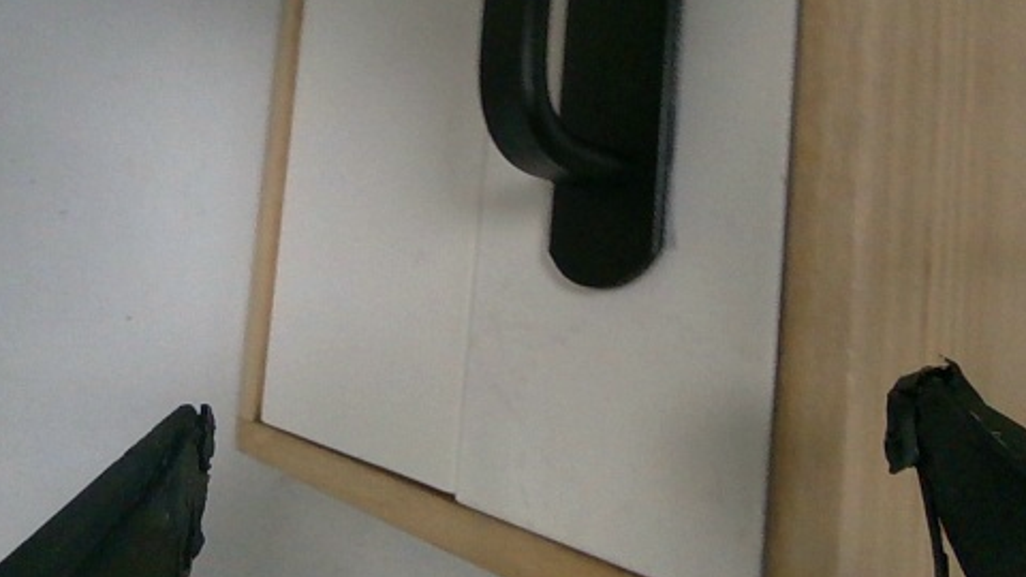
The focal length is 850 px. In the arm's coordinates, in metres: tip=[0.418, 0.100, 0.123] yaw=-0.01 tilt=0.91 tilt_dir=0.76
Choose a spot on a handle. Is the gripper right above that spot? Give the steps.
Handle: pixel (612, 20)
Where the gripper would land: (1, 313)
Offset right in the picture ≈ 0.058 m
Offset up in the picture ≈ 0.066 m
Picture right, in the arm's axes = (cos(yaw), sin(yaw)) = (cos(-0.01), sin(-0.01)) = (1.000, -0.010)
Picture up, in the arm's axes = (-sin(yaw), cos(yaw)) = (0.010, 1.000)
Move = offset right · picture right + offset up · picture up = 0.058 · (1.000, -0.010) + 0.066 · (0.010, 1.000) = (0.059, 0.065) m
New position = tip + move = (0.418, 0.100) + (0.059, 0.065) = (0.477, 0.165) m
Distance to move = √(0.059² + 0.065²) = 0.088 m
Lined up (within 0.02 m)? 0.088 ≥ 0.02, so no
